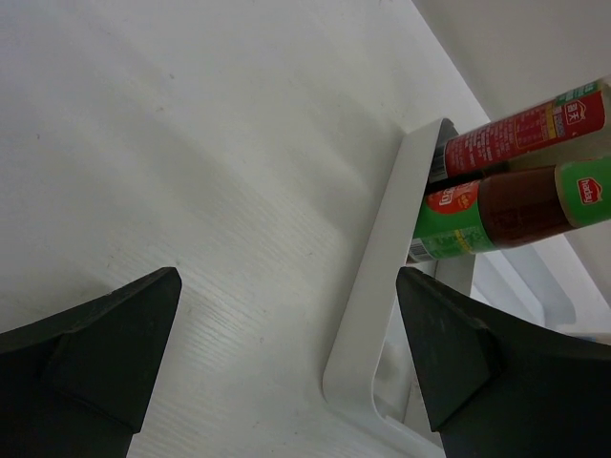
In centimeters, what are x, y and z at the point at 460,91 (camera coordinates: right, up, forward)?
(21.3, 18.8, 48.5)

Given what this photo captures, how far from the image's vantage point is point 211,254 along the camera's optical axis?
0.210m

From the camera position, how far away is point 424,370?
0.391 feet

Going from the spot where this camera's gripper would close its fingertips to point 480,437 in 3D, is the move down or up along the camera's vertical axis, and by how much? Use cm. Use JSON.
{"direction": "down", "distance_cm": 2.9}

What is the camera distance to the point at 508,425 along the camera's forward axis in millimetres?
72

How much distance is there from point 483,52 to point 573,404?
1.830ft

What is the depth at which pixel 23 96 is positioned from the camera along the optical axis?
0.167 m

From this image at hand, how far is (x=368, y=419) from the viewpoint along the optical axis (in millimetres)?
221

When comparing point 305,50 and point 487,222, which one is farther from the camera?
point 305,50

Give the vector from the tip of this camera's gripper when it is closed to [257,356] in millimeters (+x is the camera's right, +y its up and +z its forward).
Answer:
(-19, -54, 66)

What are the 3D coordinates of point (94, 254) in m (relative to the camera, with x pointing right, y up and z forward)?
(-0.095, -0.009, 0.172)

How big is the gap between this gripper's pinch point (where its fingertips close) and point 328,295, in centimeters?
11.7

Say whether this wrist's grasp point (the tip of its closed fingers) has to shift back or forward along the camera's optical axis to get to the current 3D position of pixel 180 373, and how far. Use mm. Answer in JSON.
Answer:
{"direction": "forward", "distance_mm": 37}

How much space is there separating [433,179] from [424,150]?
0.088 feet

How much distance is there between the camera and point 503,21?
45.7 centimetres

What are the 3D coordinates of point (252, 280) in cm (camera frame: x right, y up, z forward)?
(-2.8, -2.7, 22.4)

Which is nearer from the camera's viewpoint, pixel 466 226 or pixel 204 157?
pixel 204 157

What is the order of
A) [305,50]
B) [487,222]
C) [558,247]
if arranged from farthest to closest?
1. [558,247]
2. [305,50]
3. [487,222]

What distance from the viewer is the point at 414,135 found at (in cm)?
34.7

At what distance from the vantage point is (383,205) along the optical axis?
1.025ft

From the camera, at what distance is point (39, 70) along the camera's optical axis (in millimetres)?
173

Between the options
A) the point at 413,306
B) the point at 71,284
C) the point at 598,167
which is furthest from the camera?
the point at 598,167

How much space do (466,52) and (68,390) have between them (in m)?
0.582

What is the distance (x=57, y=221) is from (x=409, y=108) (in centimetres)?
33.9

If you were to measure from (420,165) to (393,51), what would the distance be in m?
0.160

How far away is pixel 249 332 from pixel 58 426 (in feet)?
0.462

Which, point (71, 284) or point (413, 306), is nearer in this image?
point (413, 306)
